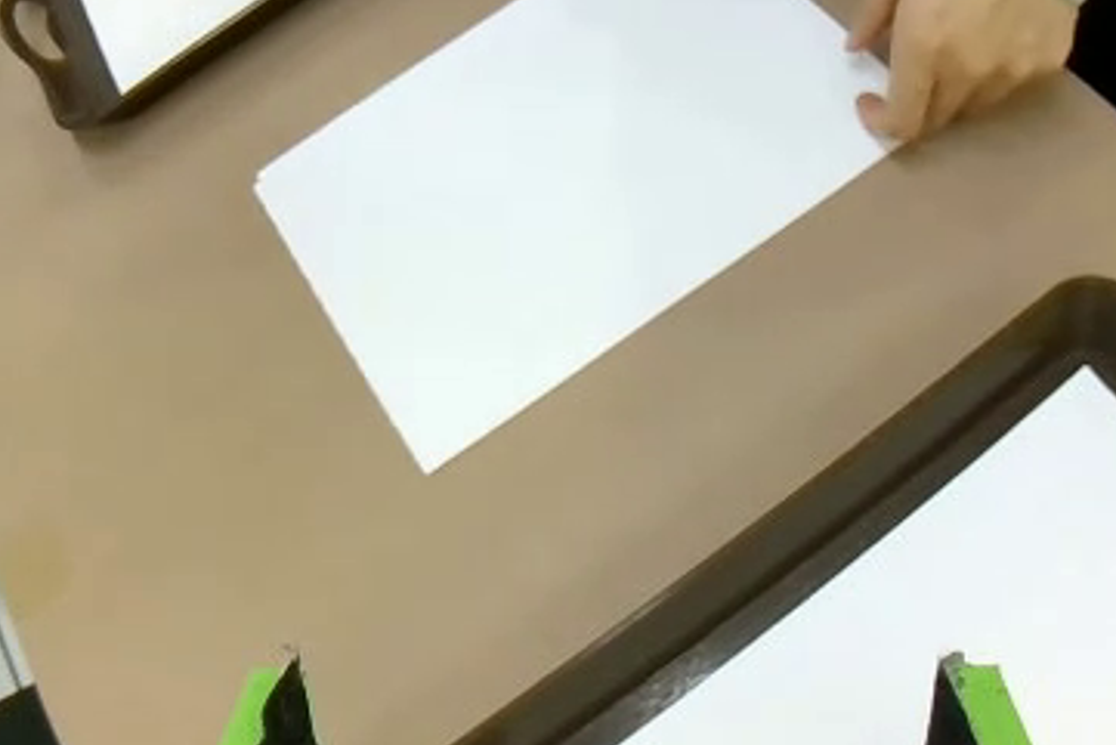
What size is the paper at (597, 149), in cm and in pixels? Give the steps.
Actual span: about 29.6 cm
Edge pixels: (337, 327), (809, 4)
Span in the image = sqrt((809 - 337)^2 + (327 - 4)^2) = 572 px
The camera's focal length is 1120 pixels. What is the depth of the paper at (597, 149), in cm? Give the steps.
Distance from the camera = focal length * actual span / span in the image = 1120 * 29.6 / 572 = 58.0 cm
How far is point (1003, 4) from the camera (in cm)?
45.9
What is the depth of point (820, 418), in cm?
47.1
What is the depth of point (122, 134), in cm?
63.1
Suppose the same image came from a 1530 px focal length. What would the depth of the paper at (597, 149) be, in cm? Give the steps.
Distance from the camera = focal length * actual span / span in the image = 1530 * 29.6 / 572 = 79.2 cm
